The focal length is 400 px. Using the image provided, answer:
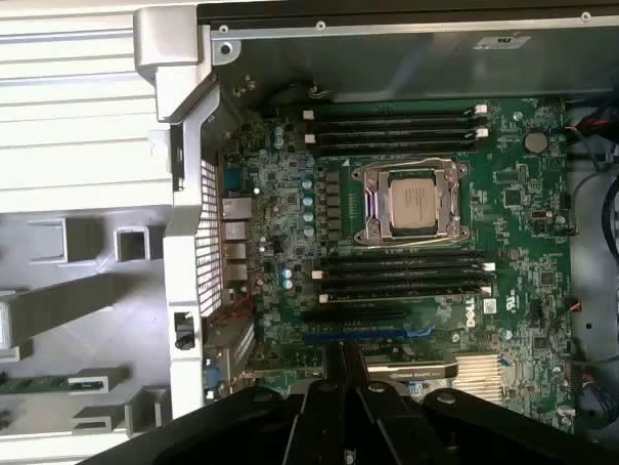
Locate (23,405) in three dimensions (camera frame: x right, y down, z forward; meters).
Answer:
(-0.268, 0.161, 0.373)

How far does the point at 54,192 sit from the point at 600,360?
1.718 ft

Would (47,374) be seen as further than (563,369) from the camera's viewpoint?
Yes

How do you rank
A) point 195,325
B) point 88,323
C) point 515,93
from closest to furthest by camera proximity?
point 195,325 < point 515,93 < point 88,323

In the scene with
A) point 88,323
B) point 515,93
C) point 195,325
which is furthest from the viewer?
point 88,323

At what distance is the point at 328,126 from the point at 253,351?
20.1 cm

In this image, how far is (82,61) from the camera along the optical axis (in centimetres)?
38.0

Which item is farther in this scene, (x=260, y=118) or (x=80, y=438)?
(x=80, y=438)

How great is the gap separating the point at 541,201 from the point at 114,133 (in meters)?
0.396

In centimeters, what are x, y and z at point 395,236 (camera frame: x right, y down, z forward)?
(7.5, 0.3, 35.2)

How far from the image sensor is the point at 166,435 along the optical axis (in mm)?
84

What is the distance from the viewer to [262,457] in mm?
97

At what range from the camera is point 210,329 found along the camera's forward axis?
283 mm

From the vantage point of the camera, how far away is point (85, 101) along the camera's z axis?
1.246 ft

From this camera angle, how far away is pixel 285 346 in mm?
336

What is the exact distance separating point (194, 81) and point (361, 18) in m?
0.093

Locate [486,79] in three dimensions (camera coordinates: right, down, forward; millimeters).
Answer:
(139, -120, 312)

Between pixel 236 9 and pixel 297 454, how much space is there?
20.8cm

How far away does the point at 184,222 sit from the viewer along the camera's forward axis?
0.214 m

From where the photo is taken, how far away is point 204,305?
271 mm

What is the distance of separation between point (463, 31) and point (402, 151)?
0.439 feet

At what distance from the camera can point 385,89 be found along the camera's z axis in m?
0.327
